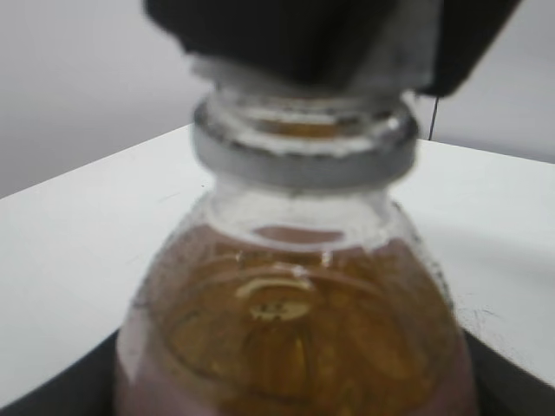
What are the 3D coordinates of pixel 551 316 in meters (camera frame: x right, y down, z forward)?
(0.182, 0.082, 0.285)

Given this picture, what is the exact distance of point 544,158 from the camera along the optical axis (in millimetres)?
532

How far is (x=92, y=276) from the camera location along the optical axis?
0.316 metres

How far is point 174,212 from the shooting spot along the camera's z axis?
405 mm

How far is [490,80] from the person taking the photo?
52.5 centimetres

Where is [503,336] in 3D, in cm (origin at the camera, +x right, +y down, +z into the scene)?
(14.1, 8.9, 26.8)

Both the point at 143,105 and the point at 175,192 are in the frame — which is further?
the point at 143,105

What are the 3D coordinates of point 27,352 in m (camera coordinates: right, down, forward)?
(-0.146, 0.093, 0.251)

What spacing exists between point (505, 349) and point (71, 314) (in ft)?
0.896

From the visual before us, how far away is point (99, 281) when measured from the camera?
0.312 meters

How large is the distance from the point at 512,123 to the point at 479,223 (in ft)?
0.689

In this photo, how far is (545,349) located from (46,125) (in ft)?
2.010

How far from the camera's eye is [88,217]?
1.296 ft

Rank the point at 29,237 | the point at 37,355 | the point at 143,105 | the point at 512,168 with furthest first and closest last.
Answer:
the point at 143,105 > the point at 512,168 > the point at 29,237 > the point at 37,355

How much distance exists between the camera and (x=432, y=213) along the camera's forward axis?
405 millimetres

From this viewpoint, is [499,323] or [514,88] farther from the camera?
[514,88]

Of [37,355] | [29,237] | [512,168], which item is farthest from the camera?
[512,168]

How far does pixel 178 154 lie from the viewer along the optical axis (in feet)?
1.752

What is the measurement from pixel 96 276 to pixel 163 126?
0.466 m

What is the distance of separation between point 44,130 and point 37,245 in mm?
300

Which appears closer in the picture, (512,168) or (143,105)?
(512,168)

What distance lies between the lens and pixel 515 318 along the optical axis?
28.3cm

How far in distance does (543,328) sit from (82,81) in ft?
2.002
